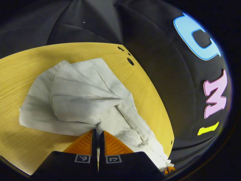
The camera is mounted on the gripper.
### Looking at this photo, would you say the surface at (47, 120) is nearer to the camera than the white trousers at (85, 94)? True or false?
True

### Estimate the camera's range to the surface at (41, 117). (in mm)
About 79 millimetres

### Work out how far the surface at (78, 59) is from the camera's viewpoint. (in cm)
About 18.5 centimetres

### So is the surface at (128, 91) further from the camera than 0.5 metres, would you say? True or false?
False

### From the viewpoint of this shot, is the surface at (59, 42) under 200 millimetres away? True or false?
False

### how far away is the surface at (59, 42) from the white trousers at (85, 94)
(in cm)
About 46.5 centimetres

